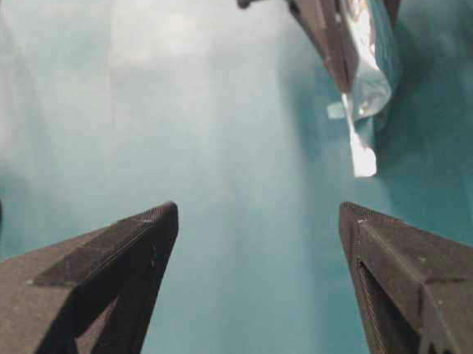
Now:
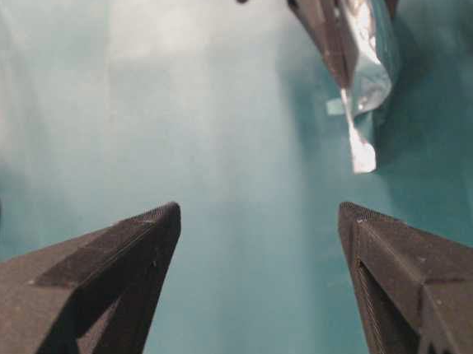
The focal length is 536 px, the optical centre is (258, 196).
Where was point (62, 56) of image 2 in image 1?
[64, 59]
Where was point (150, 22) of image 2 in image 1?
[152, 27]
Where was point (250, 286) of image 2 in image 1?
[251, 287]
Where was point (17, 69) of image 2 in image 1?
[19, 72]
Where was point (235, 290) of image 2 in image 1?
[235, 290]
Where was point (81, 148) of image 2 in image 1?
[83, 150]
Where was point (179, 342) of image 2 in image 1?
[179, 343]
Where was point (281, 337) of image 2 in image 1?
[281, 337]
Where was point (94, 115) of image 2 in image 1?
[95, 118]
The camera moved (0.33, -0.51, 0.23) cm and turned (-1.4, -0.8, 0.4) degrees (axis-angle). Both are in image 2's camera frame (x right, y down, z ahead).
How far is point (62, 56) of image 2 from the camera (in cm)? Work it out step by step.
Same point in image 1: (64, 59)
Lens distortion: small
With the camera's turn undone = (64, 59) rotated by (1.4, 0.8, -0.4) degrees = (70, 47)
Parallax in y = 47 − 56 = -9 px, too small to triangulate
Depth by eye ≈ 27.8 cm
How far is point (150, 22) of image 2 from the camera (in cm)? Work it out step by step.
Same point in image 1: (152, 27)
Lens distortion: small
With the camera's turn undone = (152, 27) rotated by (1.4, 0.8, -0.4) degrees = (158, 14)
Parallax in x = 158 − 150 = 8 px, too small to triangulate
Depth by eye ≈ 26.7 cm
